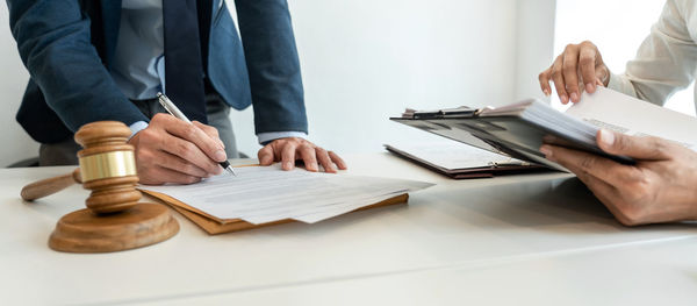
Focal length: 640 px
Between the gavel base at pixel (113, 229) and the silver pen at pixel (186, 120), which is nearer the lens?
the gavel base
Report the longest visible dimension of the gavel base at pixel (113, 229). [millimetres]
94 mm
